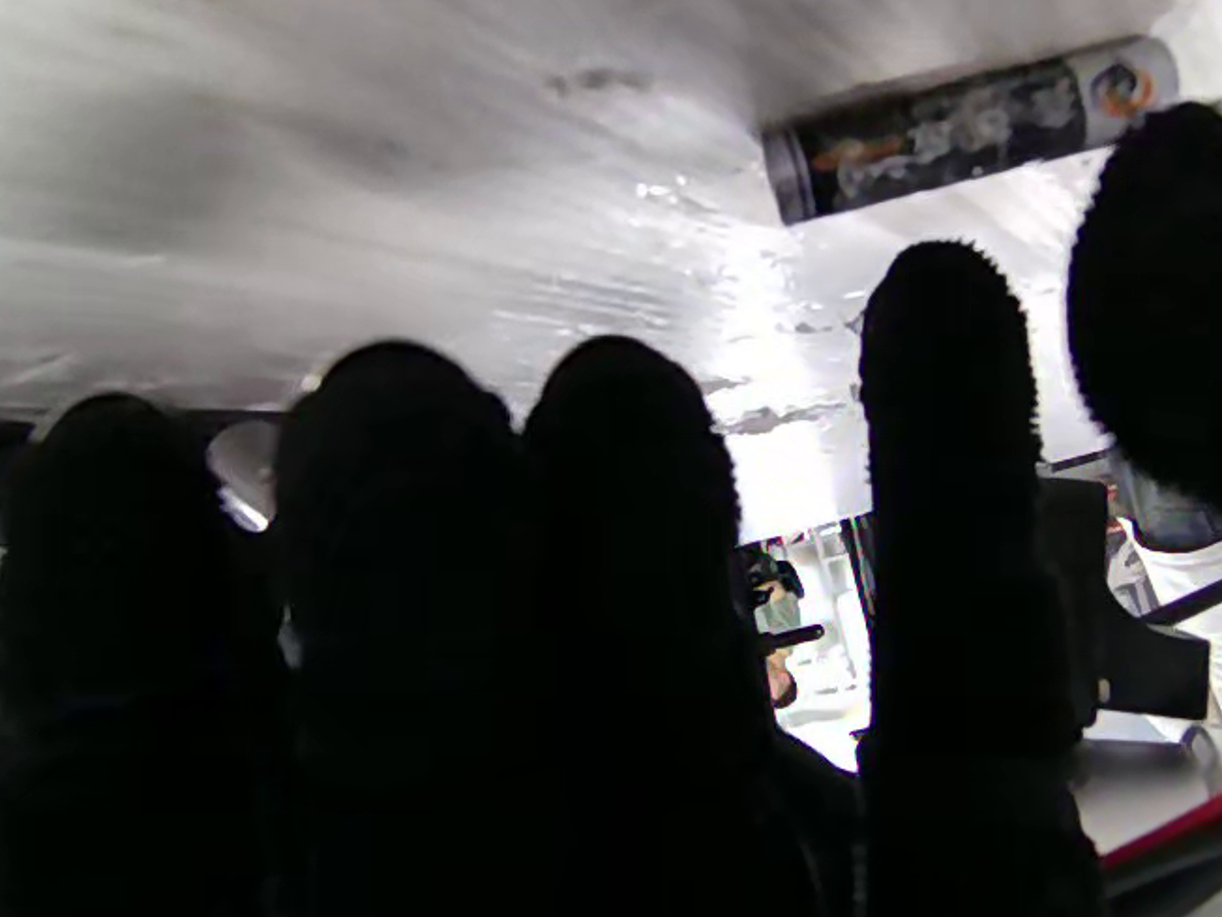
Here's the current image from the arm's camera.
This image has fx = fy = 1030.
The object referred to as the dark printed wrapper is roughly 4.3 cm long.
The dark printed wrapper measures 1.0 cm across.
